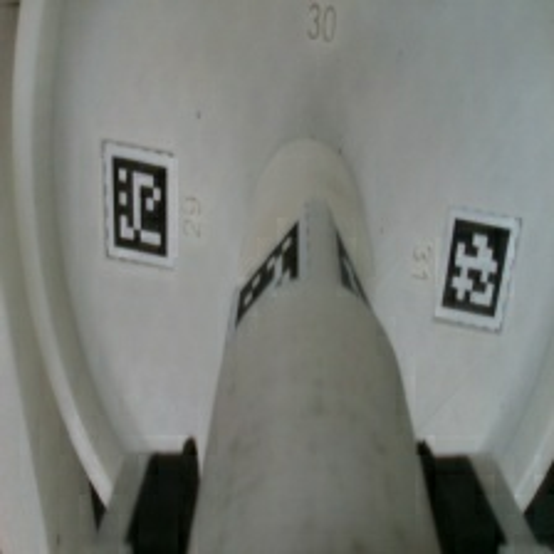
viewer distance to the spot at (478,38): 0.13m
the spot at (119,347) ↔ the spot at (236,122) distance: 0.07m
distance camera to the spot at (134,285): 0.15m
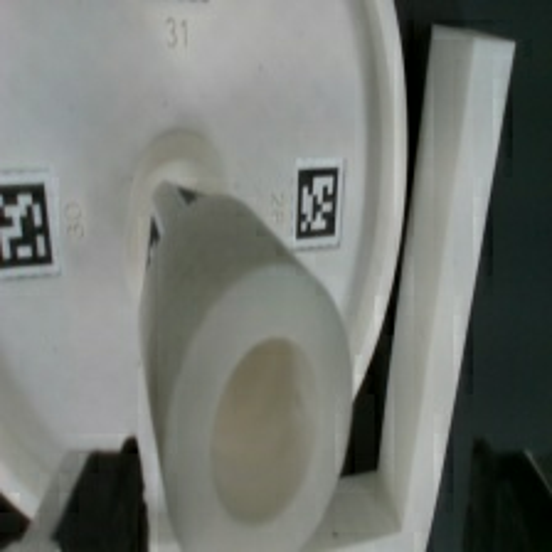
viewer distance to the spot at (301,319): 0.07m
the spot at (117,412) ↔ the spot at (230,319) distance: 0.13m
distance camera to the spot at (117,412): 0.18m
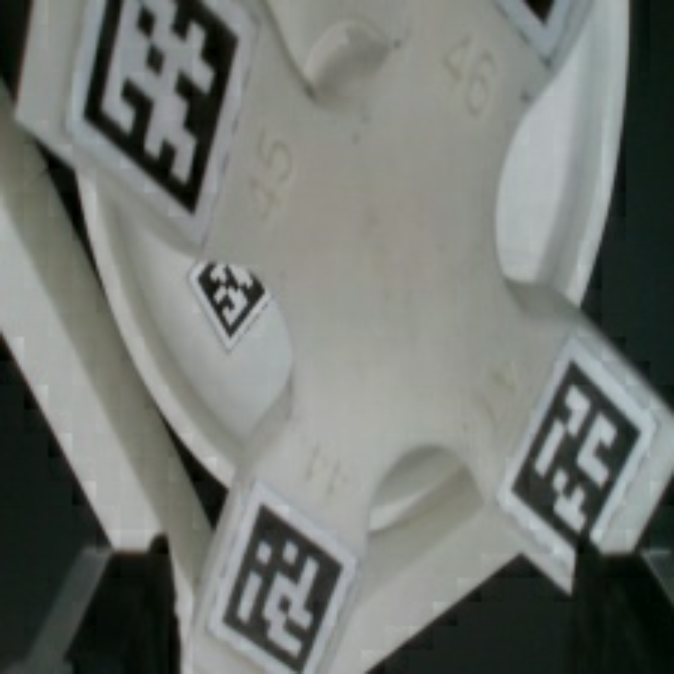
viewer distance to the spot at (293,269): 0.09m
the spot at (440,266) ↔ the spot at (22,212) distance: 0.16m
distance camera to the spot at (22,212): 0.17m
